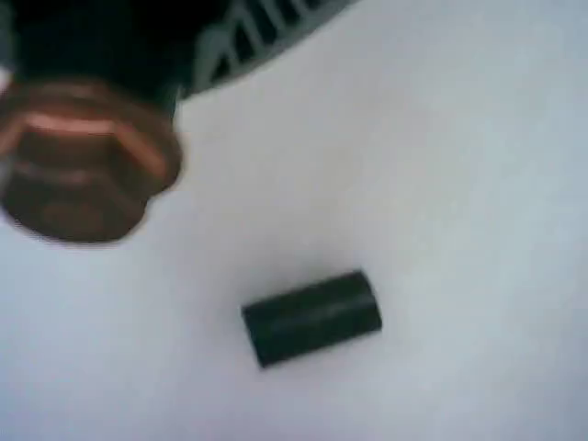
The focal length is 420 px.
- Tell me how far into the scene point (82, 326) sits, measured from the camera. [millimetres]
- It's 249mm away.
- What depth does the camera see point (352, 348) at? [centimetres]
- 23.9cm from the camera.
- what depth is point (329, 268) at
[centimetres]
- Around 25.5cm.
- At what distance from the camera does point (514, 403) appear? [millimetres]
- Looks like 231mm.
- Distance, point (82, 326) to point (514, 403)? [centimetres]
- 25.1cm
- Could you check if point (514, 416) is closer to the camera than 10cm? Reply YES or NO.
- NO
